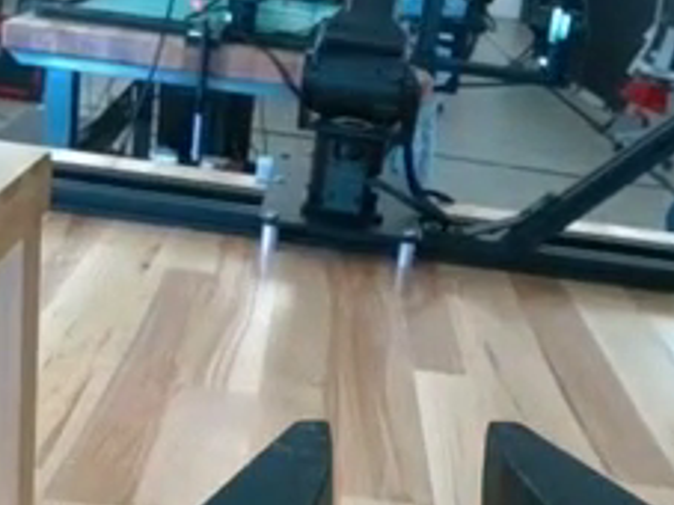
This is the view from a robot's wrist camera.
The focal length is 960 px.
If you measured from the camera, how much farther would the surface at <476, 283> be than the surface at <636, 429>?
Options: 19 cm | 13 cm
19 cm
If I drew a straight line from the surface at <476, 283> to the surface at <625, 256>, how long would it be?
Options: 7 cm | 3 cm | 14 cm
14 cm
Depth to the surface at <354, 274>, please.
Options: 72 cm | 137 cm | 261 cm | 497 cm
72 cm
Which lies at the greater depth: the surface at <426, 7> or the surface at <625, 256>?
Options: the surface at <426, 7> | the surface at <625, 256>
the surface at <426, 7>
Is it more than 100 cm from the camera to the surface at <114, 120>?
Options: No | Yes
Yes
